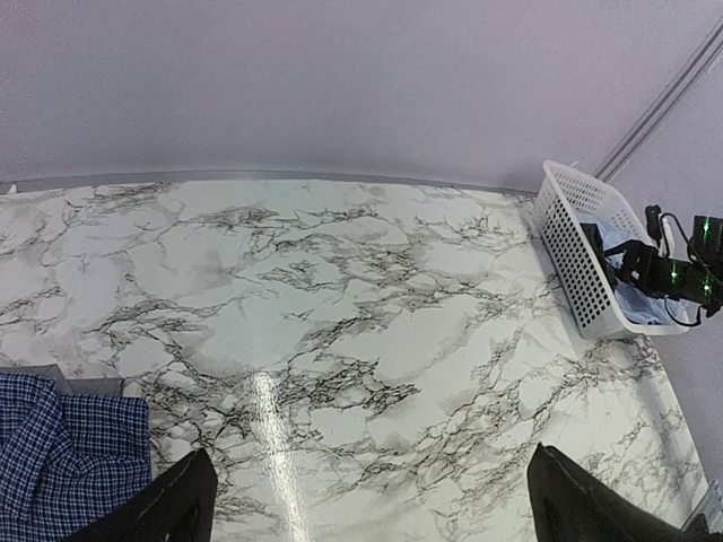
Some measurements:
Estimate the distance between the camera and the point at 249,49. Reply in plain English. The image puts the point at 249,49 at a depth of 36.5cm.
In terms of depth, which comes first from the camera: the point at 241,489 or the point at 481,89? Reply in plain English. When the point at 241,489 and the point at 481,89 are compared by distance to the camera, the closer is the point at 241,489.
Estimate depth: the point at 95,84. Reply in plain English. Measured from the camera, the point at 95,84 is 32.5cm away.
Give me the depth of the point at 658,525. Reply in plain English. The point at 658,525 has a depth from the camera of 4.7cm.
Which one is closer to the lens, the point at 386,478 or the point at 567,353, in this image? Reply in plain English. Of the point at 386,478 and the point at 567,353, the one in front from the camera's view is the point at 386,478.
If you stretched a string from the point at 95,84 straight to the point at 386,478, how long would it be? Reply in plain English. As the crow flies, the point at 95,84 to the point at 386,478 is 53.9cm.
